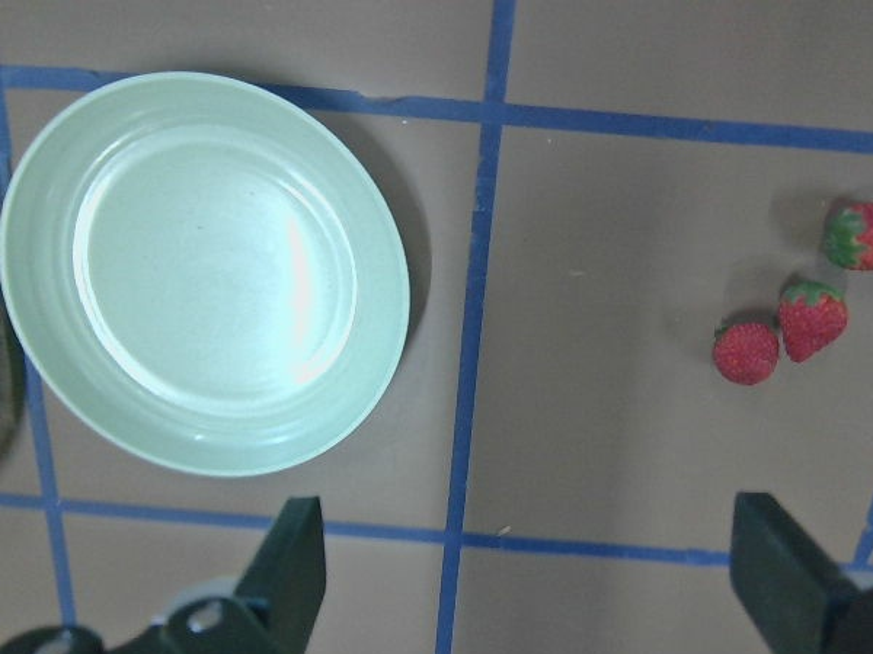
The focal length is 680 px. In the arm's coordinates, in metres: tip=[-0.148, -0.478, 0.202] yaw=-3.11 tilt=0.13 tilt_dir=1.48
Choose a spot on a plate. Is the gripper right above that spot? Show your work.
Plate: at (205, 269)
Where the gripper would land: (513, 294)
Gap right in the picture ≈ -0.154 m
Gap up in the picture ≈ 0.018 m
Picture right, in the arm's axes = (cos(yaw), sin(yaw)) = (cos(-3.11), sin(-3.11)) = (-1.000, -0.032)
Picture up, in the arm's axes = (-sin(yaw), cos(yaw)) = (0.032, -1.000)
Move = gap right · picture right + gap up · picture up = -0.154 · (-1.000, -0.032) + 0.018 · (0.032, -1.000) = (0.155, -0.013) m
Goal = tip + move = (-0.148, -0.478) + (0.155, -0.013) = (0.007, -0.491) m
Length of the move = √(0.155² + (-0.013)²) = 0.156 m
Lined up (within 0.02 m)? 0.156 ≥ 0.02, so no
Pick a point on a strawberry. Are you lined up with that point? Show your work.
Strawberry: at (864, 233)
Where the gripper would land: (513, 294)
Gap right in the picture ≈ 0.158 m
Gap up in the picture ≈ 0.033 m
Picture right, in the arm's axes = (cos(yaw), sin(yaw)) = (cos(-3.11), sin(-3.11)) = (-1.000, -0.032)
Picture up, in the arm's axes = (-sin(yaw), cos(yaw)) = (0.032, -1.000)
Move = gap right · picture right + gap up · picture up = 0.158 · (-1.000, -0.032) + 0.033 · (0.032, -1.000) = (-0.157, -0.038) m
Goal = tip + move = (-0.148, -0.478) + (-0.157, -0.038) = (-0.305, -0.516) m
Length of the move = √((-0.157)² + (-0.038)²) = 0.162 m
Lined up (within 0.02 m)? 0.162 ≥ 0.02, so no
